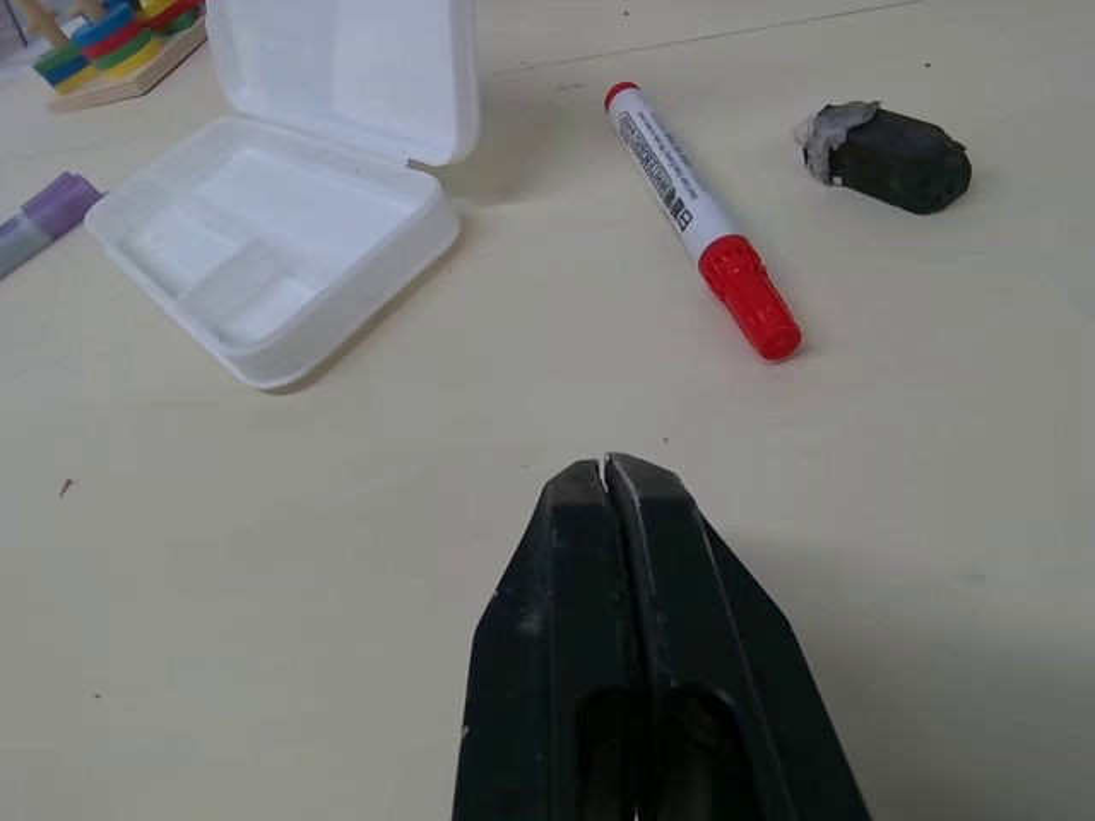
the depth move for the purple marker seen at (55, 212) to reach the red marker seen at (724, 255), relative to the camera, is closer
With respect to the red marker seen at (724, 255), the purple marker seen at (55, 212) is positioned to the left in the frame.
